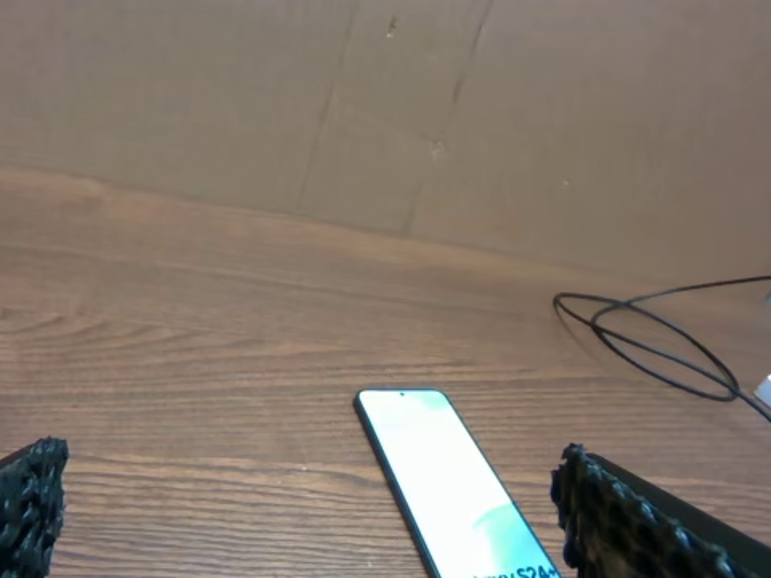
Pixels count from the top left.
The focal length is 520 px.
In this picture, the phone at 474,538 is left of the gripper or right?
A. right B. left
A. right
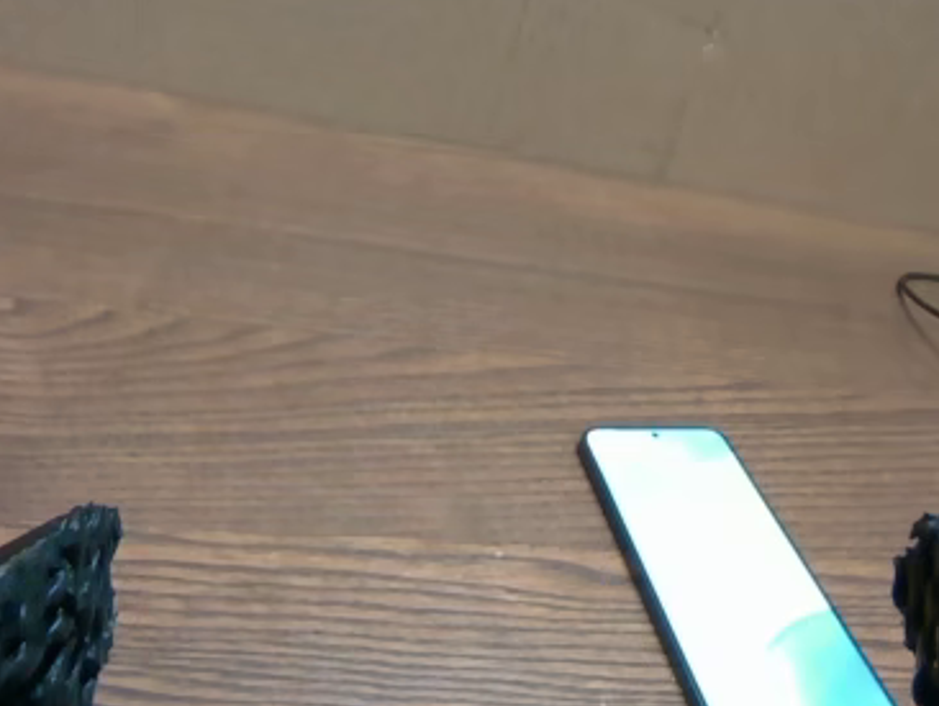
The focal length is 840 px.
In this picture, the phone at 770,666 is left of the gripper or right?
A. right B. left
A. right
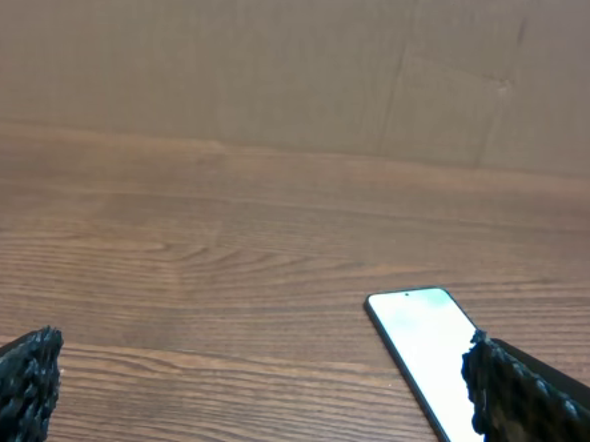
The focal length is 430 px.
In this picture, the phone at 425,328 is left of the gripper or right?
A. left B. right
B. right
